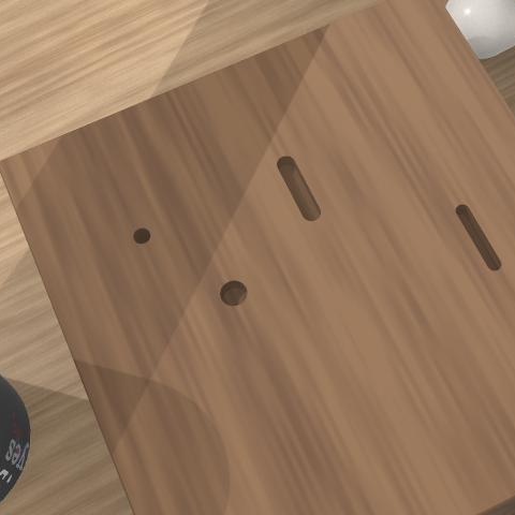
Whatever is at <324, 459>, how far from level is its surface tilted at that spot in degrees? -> 0
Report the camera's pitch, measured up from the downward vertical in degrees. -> 24
